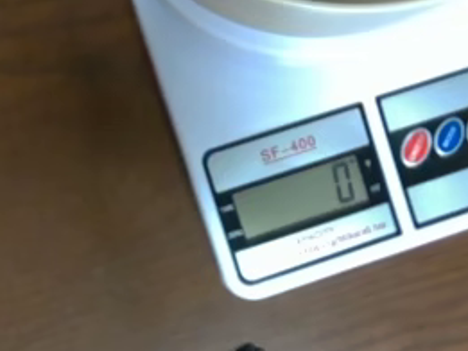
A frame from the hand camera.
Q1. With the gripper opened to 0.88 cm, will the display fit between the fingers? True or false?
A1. false

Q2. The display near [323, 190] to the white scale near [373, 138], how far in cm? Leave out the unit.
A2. 2.9

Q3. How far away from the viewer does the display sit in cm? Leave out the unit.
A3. 23.0

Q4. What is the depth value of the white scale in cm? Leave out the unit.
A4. 23.1

